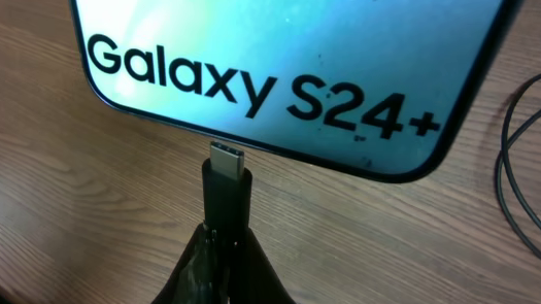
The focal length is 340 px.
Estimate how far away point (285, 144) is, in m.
0.065
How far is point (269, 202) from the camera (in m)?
0.390
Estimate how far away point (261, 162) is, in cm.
40.2
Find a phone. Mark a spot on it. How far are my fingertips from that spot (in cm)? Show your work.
Where the fingertips would meet: pixel (232, 243), depth ≈ 9.5 cm
Phone: pixel (303, 45), depth ≈ 5.5 cm
Ahead = object depth - fingertip depth = 5.5 - 9.5 = -4.0 cm
Right of the fingertips ≈ 1.2 cm
Down from the fingertips ≈ -4.7 cm
Total distance = sqrt(ahead^2 + right^2 + down^2) = sqrt((-4.0)^2 + 1.2^2 + (-4.7)^2) = 6.3 cm
